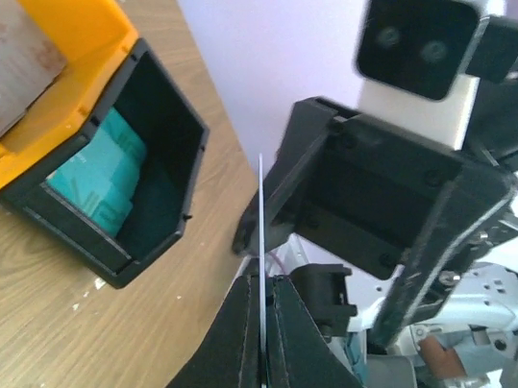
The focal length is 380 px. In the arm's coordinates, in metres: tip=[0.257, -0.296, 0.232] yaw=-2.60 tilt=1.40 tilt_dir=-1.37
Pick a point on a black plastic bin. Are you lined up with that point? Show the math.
Black plastic bin: at (141, 91)
Spot straight below the gripper: left of the picture
Gap right in the picture ≈ 0.060 m
Gap up in the picture ≈ 0.265 m
Picture right, in the arm's axes = (cos(yaw), sin(yaw)) = (cos(-2.60), sin(-2.60)) = (-0.857, -0.516)
Picture up, in the arm's axes = (-sin(yaw), cos(yaw)) = (0.516, -0.857)
Move = gap right × picture right + gap up × picture up = 0.060 × (-0.857, -0.516) + 0.265 × (0.516, -0.857) = (0.085, -0.258) m
Goal = tip + move = (0.257, -0.296) + (0.085, -0.258) = (0.342, -0.554) m
Distance to move = √(0.085² + (-0.258)²) = 0.272 m
Lined up (within 0.02 m)? 0.272 ≥ 0.02, so no
